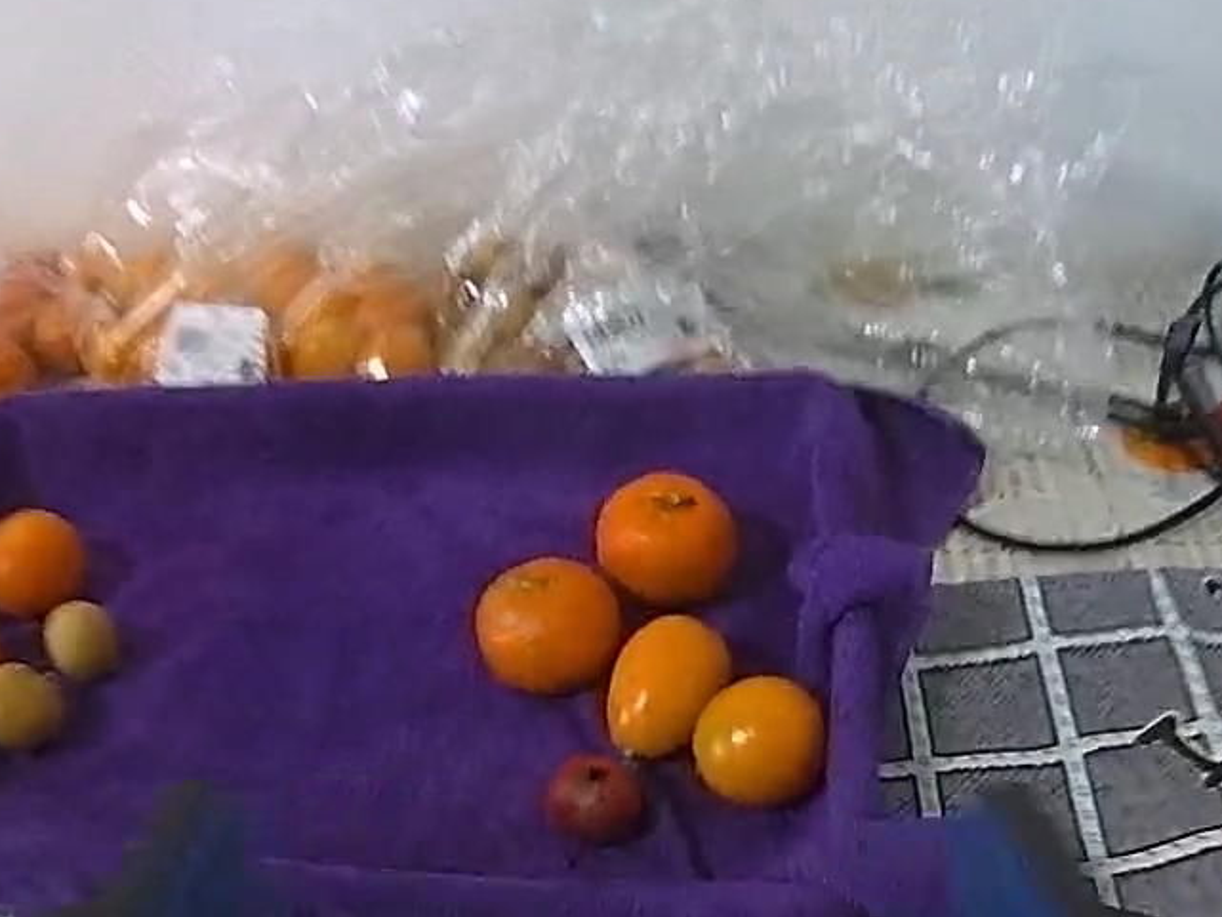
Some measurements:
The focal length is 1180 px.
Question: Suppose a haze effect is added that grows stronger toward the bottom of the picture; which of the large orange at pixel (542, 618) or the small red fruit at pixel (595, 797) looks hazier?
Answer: the small red fruit

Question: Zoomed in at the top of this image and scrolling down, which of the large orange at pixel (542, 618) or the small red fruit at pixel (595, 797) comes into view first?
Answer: the large orange

